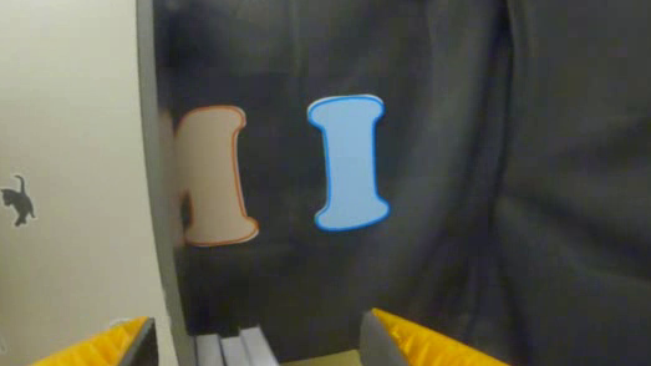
Query: Range to pixel (14,20)? Reply in plain English.
Result: It's roughly 292 mm from the lens.
Query: which one is more distant pixel (35,334) or pixel (273,156)
Reply in plain English.
Result: Pixel (273,156) sits farther back.
Query: nearer the camera? pixel (64,148) or pixel (146,328)
Reply in plain English.
Result: Pixel (146,328).
Query: Assess if pixel (501,262) is at a larger distance from the camera than pixel (309,62). (Y/N)
Result: Y
